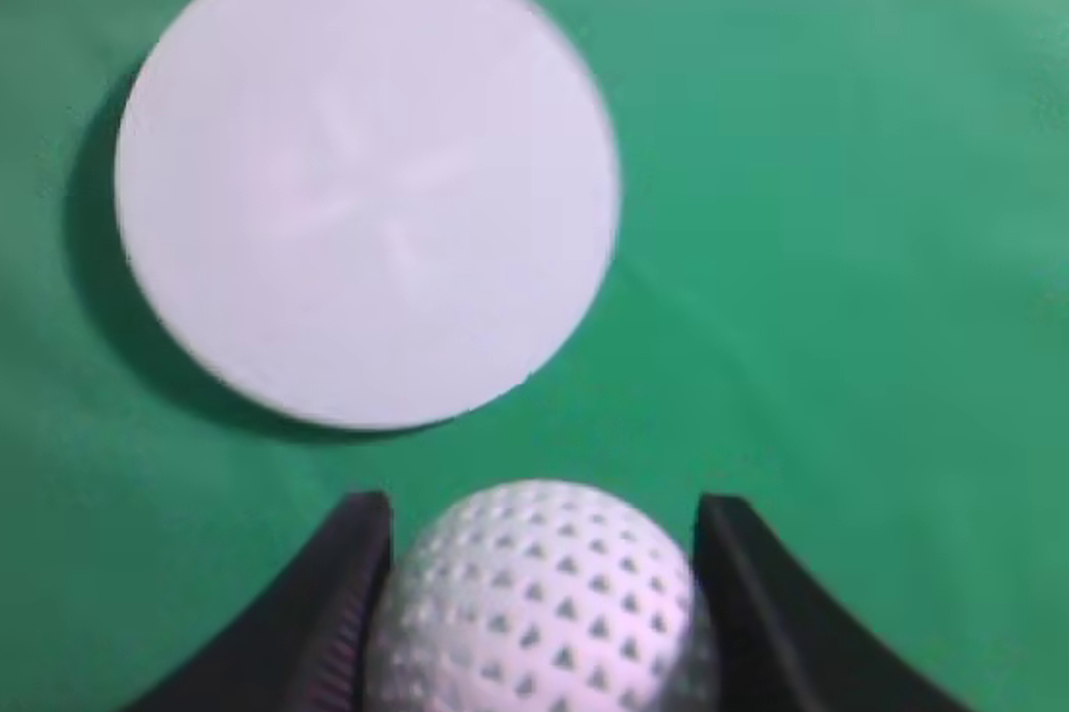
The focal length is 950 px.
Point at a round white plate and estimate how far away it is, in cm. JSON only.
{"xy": [367, 179], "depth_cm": 23.3}
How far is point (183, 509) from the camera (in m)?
0.245
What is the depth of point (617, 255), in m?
0.242
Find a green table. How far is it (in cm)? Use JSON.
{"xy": [881, 237], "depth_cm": 24.1}
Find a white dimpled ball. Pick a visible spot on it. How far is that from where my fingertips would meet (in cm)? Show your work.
Where the fingertips would meet: pixel (550, 572), depth ≈ 12.0 cm
White dimpled ball: pixel (542, 650), depth ≈ 9.0 cm
Ahead = object depth − fingertip depth = 9.0 − 12.0 = -3.0 cm
Right of the fingertips ≈ -0.1 cm
Down from the fingertips ≈ -0.1 cm
Distance = √(ahead² + right² + down²) = √((-3.0)² + (-0.1)² + (-0.1)²) = 3.0 cm
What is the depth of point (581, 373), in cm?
24.3
